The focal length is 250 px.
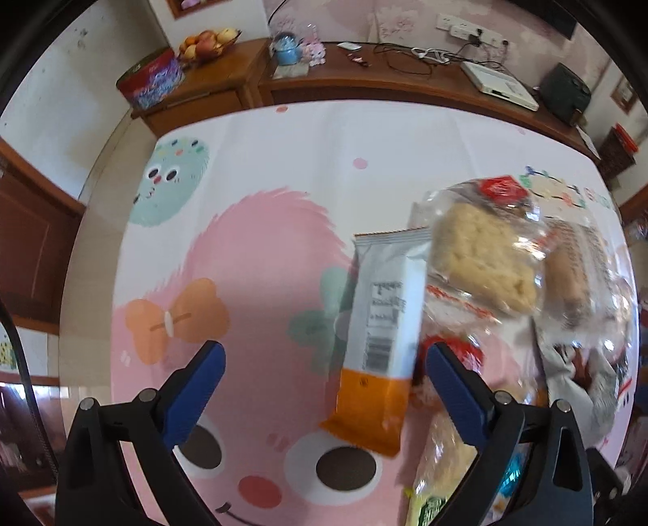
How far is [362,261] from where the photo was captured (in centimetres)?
15.8

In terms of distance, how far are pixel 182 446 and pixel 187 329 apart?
10.0 cm

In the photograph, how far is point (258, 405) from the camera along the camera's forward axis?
0.486 feet

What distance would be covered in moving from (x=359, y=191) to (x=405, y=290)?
0.09m

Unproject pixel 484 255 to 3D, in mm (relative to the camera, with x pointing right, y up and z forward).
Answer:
(102, 12, 133)

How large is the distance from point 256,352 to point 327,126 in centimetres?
20.4

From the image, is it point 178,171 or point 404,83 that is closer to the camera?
point 178,171

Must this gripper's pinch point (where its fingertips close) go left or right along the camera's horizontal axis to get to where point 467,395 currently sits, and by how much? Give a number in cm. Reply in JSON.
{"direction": "right", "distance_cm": 5.1}

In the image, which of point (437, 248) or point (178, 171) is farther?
point (178, 171)

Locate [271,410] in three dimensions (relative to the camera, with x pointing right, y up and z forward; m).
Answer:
(-0.034, -0.091, 0.147)

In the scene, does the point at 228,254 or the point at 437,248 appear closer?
the point at 437,248

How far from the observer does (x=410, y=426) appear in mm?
136

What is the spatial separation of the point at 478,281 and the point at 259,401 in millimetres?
162

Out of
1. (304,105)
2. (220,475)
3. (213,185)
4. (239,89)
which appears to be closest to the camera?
(220,475)

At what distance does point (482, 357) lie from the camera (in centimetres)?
12.4

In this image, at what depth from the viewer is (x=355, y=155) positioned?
0.19 m

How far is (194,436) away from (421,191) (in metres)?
0.26

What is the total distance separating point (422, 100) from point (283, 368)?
3.209 ft

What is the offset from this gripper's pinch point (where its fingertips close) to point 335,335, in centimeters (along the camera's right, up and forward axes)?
(0.9, -0.5, 2.7)

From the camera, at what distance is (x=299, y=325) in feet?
0.53

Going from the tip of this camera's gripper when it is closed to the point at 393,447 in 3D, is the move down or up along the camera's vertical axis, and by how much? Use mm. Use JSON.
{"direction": "down", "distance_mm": 60}

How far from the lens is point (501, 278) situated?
0.428ft

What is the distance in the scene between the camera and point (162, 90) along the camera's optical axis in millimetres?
535

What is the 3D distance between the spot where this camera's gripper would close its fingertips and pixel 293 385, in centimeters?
4.7

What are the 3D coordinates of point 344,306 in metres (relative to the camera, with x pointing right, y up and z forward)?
(0.014, -0.021, 0.162)

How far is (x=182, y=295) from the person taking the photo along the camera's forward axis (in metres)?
0.17

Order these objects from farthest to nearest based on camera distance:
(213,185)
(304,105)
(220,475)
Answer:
(304,105)
(213,185)
(220,475)
